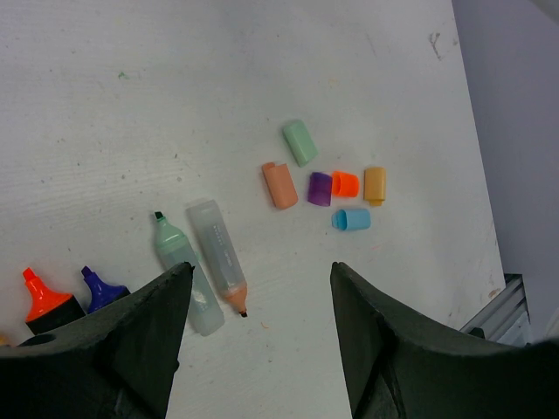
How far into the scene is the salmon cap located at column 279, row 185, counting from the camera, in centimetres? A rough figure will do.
31 centimetres
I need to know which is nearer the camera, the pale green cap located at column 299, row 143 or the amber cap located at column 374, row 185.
the pale green cap
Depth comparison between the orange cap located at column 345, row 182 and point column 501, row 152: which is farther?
point column 501, row 152
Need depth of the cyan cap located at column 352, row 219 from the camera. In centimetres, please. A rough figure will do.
37 centimetres
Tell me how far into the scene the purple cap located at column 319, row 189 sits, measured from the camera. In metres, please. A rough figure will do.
0.35 metres
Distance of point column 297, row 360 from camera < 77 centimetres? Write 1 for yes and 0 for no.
1
